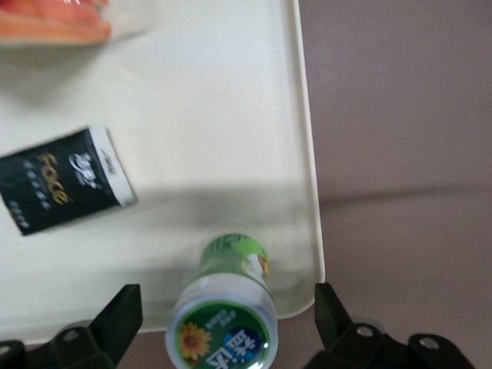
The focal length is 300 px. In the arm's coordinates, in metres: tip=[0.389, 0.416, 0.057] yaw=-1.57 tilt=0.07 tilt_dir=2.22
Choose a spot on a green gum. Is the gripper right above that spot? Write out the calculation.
Green gum: pixel (225, 308)
Spot straight below the gripper: (230, 286)
Gap right in the image ≈ 0.000 m
Gap up in the image ≈ 0.000 m
Image right, in the arm's axes = (cos(yaw), sin(yaw)) = (cos(-1.57), sin(-1.57)) = (0.001, -1.000)
Image up, in the arm's axes = (-sin(yaw), cos(yaw)) = (1.000, 0.001)
Move = gap right * image right + gap up * image up = 0.000 * (0.001, -1.000) + 0.000 * (1.000, 0.001) = (0.000, 0.000) m
Target = tip + move = (0.389, 0.416) + (0.000, 0.000) = (0.389, 0.416) m
Length of the move = sqrt(0.000^2 + 0.000^2) = 0.000 m
Lined up (within 0.02 m)? 0.000 < 0.02, so yes
